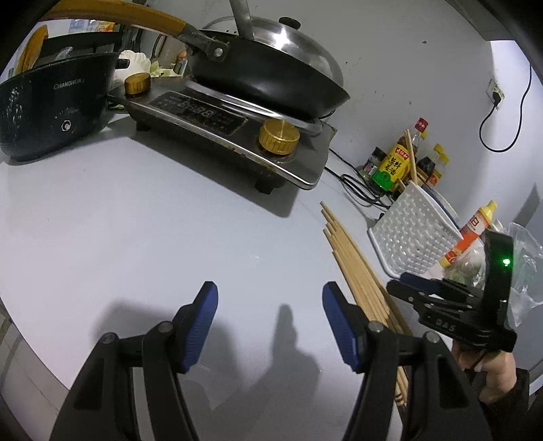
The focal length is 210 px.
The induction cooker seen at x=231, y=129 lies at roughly 204 mm from the camera.
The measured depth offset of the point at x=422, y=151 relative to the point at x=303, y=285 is 323 mm.
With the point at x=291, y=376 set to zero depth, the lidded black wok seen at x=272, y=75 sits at 83 mm.
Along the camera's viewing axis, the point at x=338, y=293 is 101 mm out.
